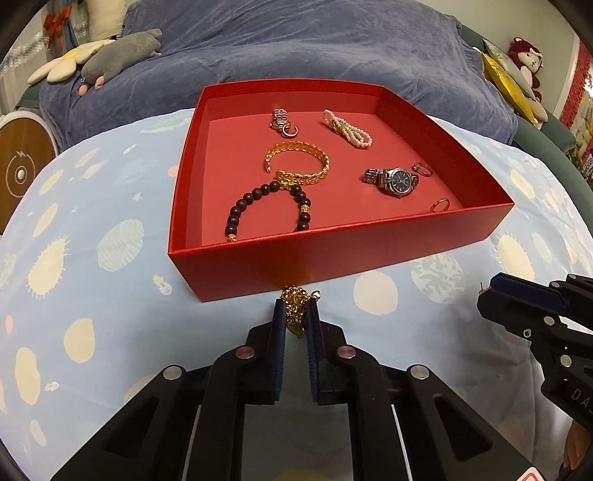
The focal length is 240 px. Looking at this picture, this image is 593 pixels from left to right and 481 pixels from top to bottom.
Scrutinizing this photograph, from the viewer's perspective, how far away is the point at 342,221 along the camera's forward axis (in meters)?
0.166

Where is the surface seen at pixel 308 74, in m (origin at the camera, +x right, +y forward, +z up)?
(0.037, 0.619, 0.530)

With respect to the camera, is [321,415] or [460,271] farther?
[460,271]

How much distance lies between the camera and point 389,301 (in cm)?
13.1

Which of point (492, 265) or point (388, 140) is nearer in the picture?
point (492, 265)

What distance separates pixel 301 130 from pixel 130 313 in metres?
0.238

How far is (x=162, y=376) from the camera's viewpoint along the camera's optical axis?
2.34 inches

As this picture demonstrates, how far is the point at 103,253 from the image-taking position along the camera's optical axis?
13.7cm

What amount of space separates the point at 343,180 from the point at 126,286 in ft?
0.608

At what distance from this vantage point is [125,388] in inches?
3.39

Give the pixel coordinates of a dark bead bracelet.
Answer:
(270, 212)

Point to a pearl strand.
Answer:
[348, 128]

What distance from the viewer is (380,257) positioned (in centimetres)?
13.0

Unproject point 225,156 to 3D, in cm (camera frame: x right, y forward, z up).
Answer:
(-6.6, 20.6, 7.9)

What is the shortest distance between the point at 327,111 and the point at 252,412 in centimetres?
28.1

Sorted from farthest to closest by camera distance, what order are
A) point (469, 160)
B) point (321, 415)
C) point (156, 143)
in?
point (156, 143) > point (469, 160) > point (321, 415)

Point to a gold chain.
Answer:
(295,303)

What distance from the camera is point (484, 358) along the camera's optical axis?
105 millimetres

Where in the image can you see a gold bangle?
(298, 164)

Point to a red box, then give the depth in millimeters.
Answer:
(335, 256), 115 millimeters

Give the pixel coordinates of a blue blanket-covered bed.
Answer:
(297,43)

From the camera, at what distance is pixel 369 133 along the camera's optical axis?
10.03 inches

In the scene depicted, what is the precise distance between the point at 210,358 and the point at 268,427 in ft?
0.152
